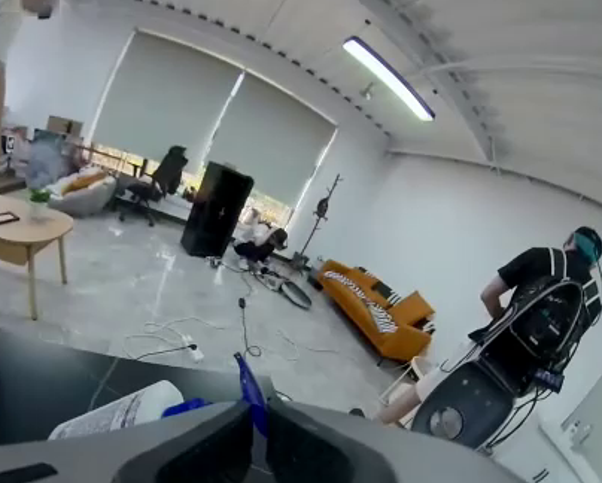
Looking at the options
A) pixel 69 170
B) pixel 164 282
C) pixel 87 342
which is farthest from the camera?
pixel 69 170

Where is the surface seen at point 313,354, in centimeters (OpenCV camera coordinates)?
(13.2, 96.3, 179.9)

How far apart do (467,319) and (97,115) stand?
213.50 inches

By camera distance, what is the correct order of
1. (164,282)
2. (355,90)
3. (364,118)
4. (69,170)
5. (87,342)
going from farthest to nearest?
1. (364,118)
2. (355,90)
3. (69,170)
4. (164,282)
5. (87,342)

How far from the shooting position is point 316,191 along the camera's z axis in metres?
3.931

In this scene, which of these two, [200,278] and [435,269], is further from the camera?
[435,269]

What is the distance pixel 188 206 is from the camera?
123.87 inches

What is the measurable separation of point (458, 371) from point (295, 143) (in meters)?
3.664

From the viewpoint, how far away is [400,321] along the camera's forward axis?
2.606m

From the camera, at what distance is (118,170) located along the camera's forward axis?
2.536 meters

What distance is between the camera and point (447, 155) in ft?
10.131

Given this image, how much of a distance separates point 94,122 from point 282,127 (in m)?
2.812

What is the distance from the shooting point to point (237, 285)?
7.512 ft

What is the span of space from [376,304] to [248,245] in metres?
1.836

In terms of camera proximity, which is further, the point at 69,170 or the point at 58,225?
the point at 69,170

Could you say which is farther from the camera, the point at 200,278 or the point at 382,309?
the point at 382,309

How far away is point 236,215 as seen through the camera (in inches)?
105.27

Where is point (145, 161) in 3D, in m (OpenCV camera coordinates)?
(-2.207, -1.273, 2.838)

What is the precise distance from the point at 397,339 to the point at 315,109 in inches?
138.84

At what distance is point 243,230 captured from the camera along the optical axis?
3247 millimetres

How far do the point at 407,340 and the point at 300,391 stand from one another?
1513 millimetres

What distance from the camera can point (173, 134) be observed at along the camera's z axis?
291.1cm

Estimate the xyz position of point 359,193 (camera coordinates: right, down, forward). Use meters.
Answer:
(1.076, -0.895, 4.204)
